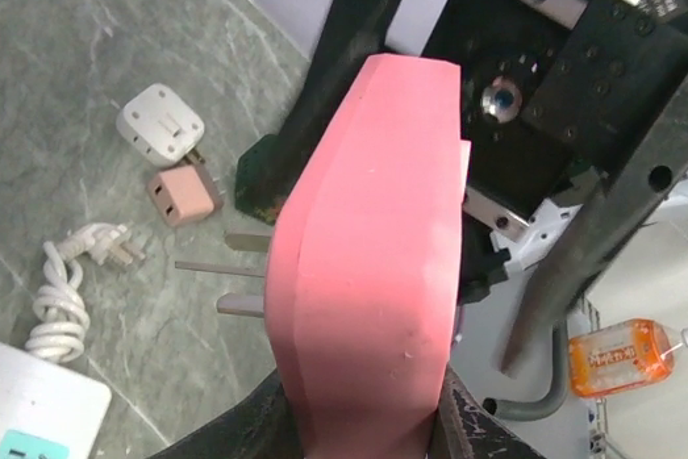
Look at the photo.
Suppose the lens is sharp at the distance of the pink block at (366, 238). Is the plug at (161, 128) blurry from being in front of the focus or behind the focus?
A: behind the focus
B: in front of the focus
A
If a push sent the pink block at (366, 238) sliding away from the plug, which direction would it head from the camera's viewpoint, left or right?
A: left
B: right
B
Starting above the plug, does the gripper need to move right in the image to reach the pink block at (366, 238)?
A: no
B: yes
B
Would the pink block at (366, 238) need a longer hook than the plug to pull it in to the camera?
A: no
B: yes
A
